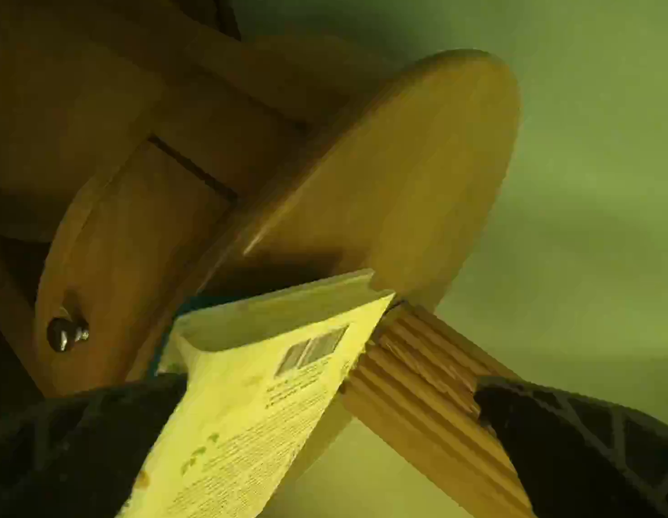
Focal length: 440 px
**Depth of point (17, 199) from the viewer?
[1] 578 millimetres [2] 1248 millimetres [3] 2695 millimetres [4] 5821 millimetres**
[1]

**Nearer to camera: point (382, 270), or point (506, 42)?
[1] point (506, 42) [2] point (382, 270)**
[2]

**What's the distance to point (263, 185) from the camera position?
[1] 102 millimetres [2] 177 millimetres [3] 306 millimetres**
[2]

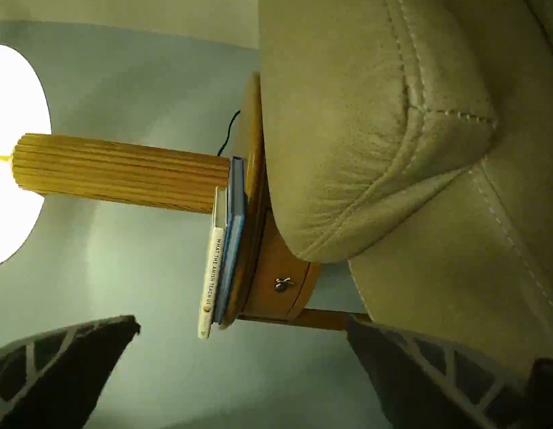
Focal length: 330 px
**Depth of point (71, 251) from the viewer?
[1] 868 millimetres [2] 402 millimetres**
[1]

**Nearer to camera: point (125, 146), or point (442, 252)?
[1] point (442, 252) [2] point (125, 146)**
[1]

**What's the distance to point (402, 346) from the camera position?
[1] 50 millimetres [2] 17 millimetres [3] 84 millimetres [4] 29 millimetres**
[3]

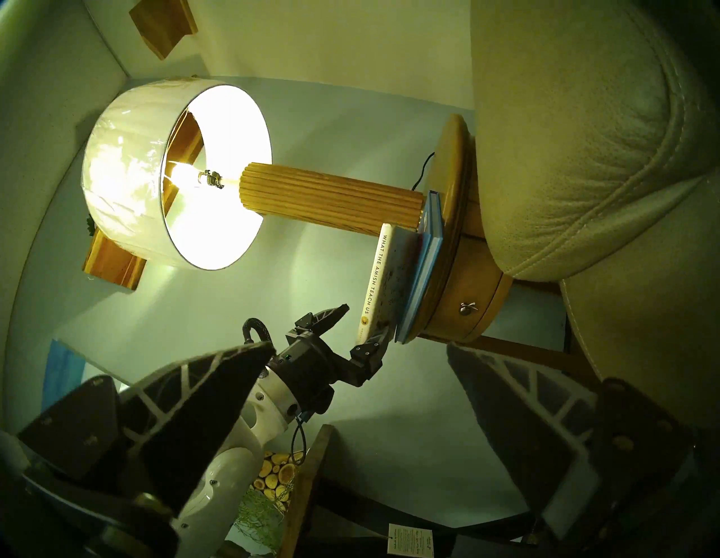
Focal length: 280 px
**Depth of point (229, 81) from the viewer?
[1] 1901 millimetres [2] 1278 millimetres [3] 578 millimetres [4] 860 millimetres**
[2]

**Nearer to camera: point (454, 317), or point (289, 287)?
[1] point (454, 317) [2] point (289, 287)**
[1]

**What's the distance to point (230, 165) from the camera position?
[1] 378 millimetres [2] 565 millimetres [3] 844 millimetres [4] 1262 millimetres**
[3]

